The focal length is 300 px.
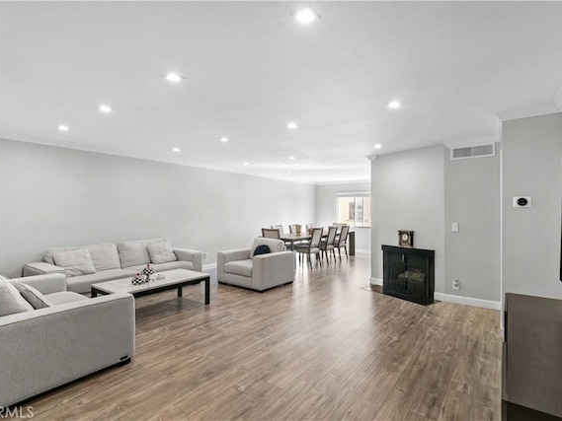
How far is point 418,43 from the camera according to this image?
1887mm

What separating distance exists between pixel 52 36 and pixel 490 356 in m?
4.33

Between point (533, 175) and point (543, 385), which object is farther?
point (533, 175)

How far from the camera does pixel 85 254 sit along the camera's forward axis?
4.78 m

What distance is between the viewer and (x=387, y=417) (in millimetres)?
1964

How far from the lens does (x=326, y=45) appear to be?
1952 millimetres

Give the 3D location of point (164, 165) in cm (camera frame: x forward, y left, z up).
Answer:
(638, 243, 95)

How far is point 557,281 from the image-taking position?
2897mm

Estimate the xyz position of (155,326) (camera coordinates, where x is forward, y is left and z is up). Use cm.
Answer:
(358, 147, -137)

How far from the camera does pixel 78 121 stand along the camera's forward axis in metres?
3.84

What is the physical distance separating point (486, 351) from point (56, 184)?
620 cm

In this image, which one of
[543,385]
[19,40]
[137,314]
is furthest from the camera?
[137,314]

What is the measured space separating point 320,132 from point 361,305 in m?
2.55

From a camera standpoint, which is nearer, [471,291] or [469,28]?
[469,28]

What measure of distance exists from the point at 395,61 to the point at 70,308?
10.2 feet

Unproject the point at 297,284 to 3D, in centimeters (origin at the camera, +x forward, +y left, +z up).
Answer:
(562, -32, -139)

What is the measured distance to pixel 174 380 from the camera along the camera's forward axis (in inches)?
96.4

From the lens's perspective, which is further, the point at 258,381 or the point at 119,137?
the point at 119,137

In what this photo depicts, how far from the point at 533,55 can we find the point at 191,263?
17.7 ft

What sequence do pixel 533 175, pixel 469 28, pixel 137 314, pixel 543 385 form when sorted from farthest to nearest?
pixel 137 314, pixel 533 175, pixel 469 28, pixel 543 385

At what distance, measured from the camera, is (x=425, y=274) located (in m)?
4.68

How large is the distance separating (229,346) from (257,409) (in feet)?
3.40

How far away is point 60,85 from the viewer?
273 centimetres
